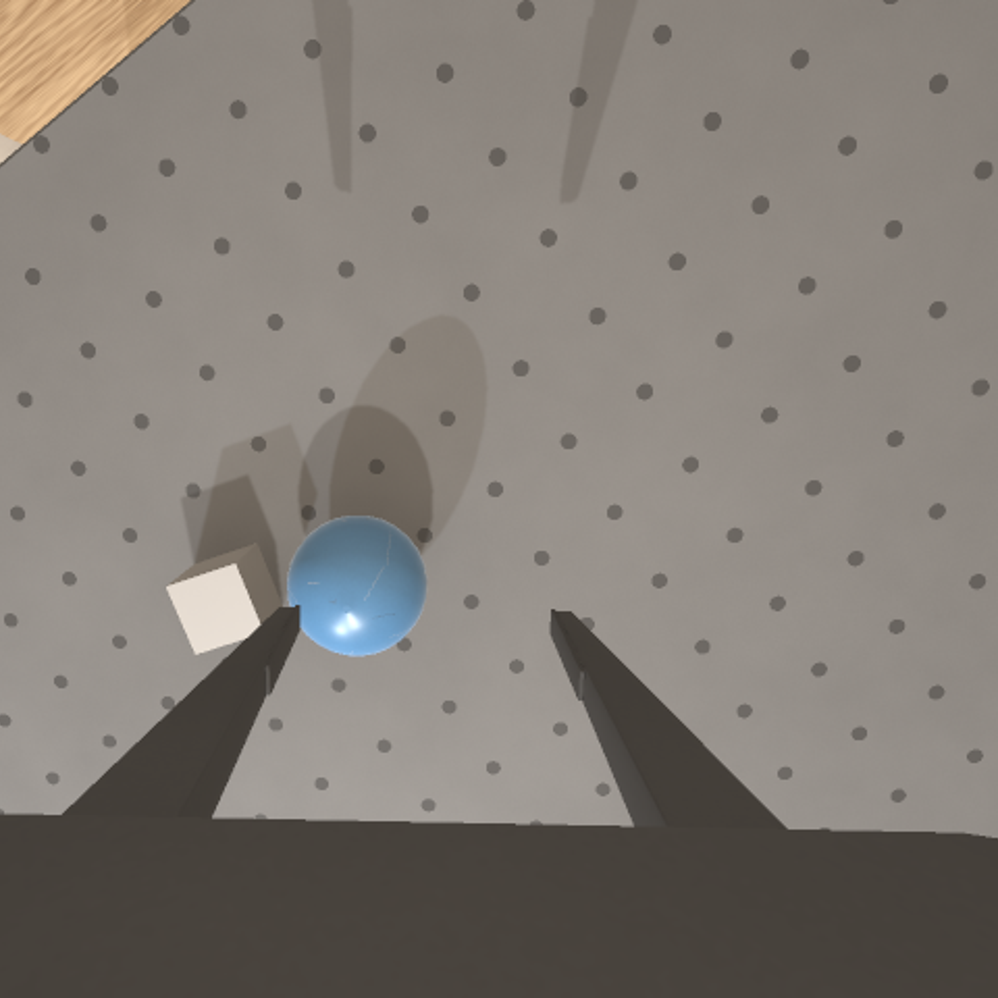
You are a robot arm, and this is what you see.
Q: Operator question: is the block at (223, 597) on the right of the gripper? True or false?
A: False
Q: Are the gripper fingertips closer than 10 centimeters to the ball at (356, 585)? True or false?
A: True
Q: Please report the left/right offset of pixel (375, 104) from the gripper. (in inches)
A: I'd say 0.6 inches to the left.
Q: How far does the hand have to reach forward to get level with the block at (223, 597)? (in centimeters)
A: About 6.7 centimeters along the axis.
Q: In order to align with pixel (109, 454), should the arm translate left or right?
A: I'd say left.
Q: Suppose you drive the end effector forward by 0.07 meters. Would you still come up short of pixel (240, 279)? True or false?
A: True
